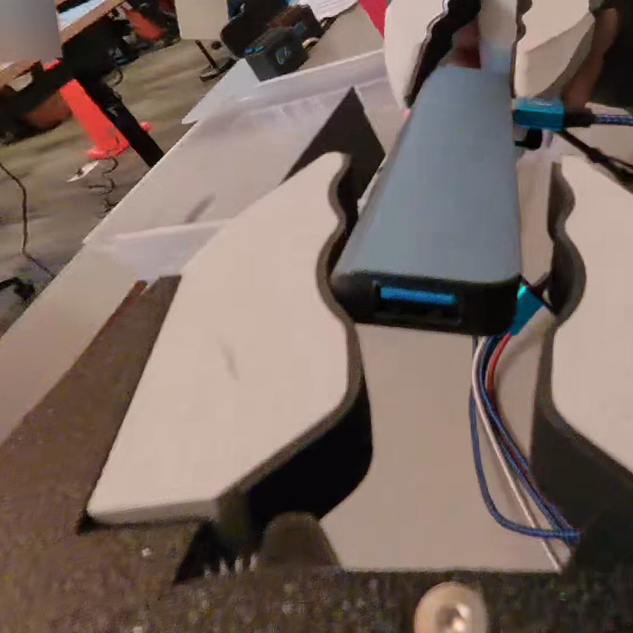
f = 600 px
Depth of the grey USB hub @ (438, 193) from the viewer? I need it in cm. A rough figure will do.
approximately 11 cm
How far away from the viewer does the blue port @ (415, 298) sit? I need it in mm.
approximately 91 mm
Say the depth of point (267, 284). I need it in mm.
approximately 94 mm
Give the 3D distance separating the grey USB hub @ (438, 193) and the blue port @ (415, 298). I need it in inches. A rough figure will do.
approximately 1 in
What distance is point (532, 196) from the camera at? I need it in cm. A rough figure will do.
approximately 41 cm
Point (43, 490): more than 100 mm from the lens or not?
no
